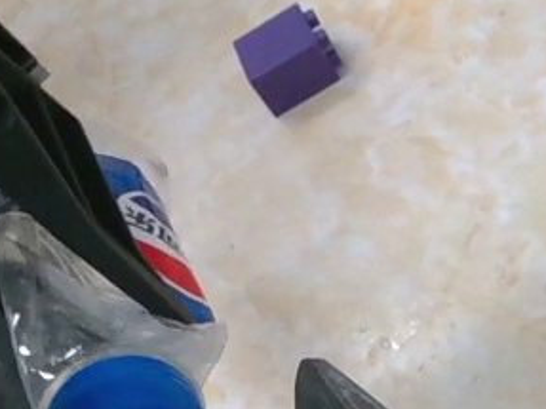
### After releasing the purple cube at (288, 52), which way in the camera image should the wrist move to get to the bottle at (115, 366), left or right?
left

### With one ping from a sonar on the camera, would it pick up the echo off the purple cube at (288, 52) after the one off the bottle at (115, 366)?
yes

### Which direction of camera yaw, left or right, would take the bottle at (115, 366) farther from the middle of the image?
right

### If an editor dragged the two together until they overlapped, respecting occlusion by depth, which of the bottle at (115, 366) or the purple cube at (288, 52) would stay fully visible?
the bottle

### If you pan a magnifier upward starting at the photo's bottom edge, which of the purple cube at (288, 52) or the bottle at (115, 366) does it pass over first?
the bottle

